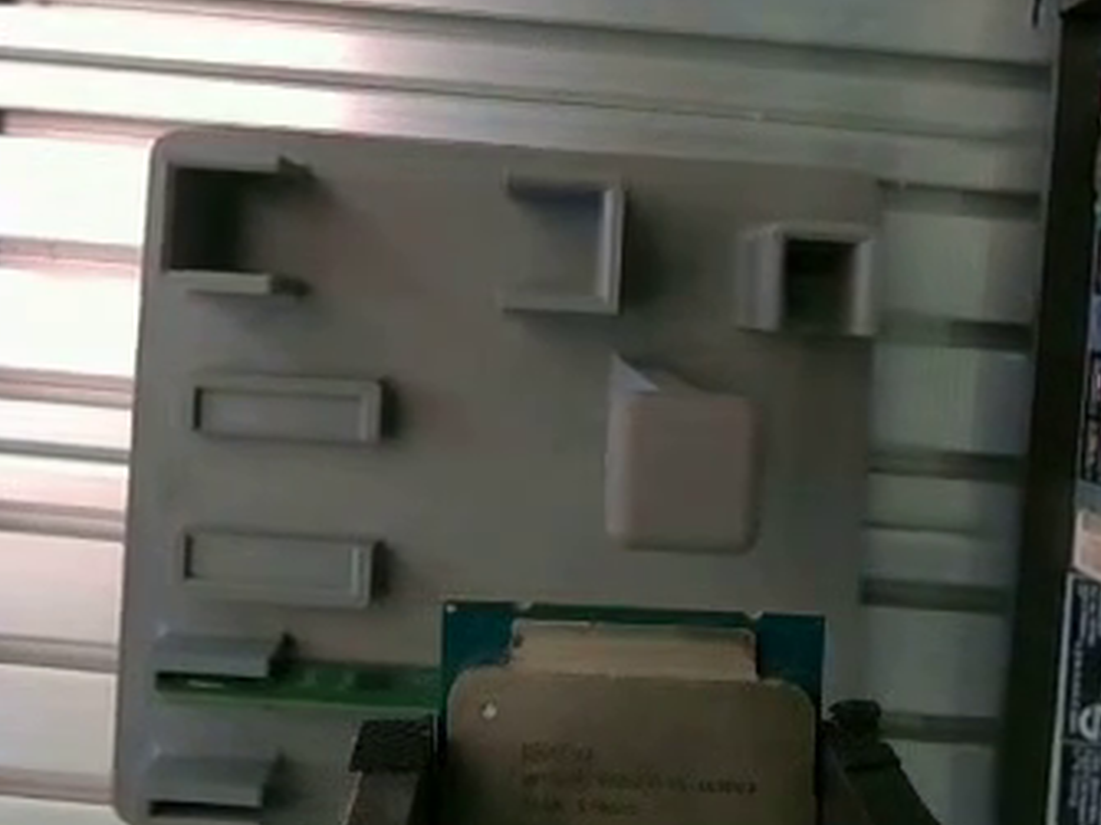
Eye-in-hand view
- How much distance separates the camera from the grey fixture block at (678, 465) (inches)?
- 10 inches.
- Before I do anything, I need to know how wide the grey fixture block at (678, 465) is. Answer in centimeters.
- 3 centimeters.
